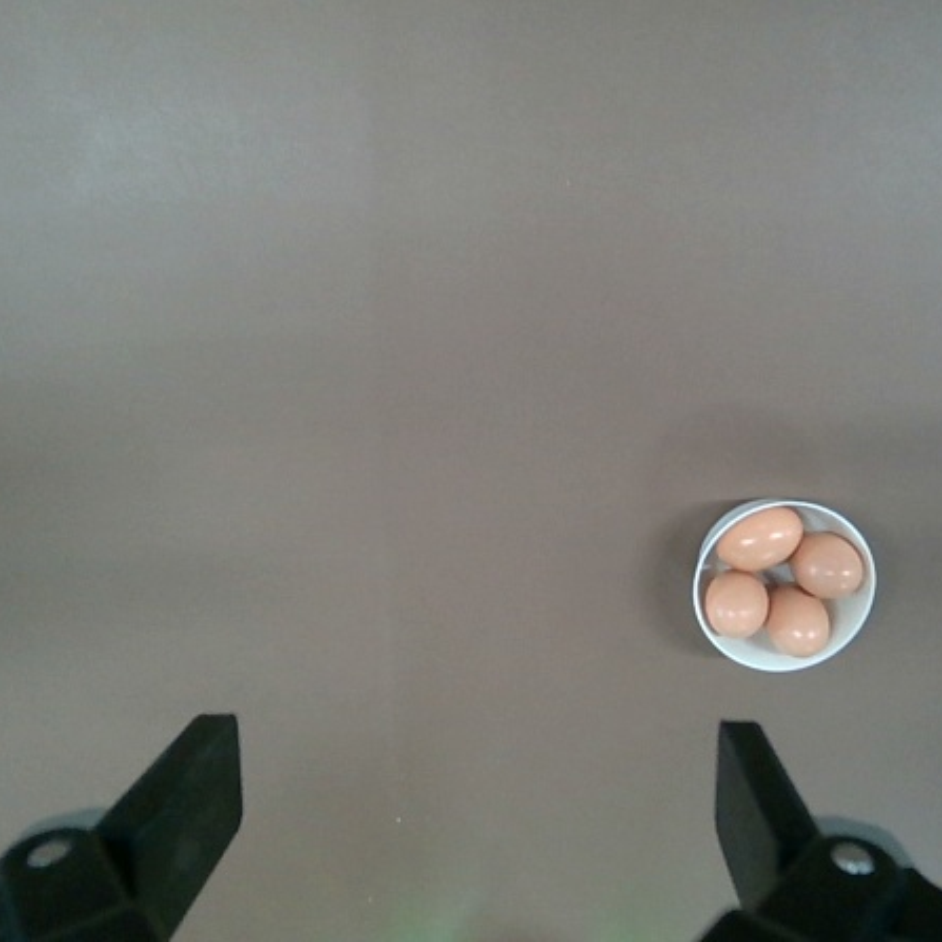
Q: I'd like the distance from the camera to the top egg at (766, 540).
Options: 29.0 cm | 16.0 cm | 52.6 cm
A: 52.6 cm
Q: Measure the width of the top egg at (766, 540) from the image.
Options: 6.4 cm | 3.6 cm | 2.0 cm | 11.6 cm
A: 3.6 cm
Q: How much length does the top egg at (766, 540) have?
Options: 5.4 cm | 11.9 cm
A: 5.4 cm
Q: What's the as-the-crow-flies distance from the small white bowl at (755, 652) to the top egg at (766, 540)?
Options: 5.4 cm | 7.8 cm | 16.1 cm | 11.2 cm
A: 7.8 cm
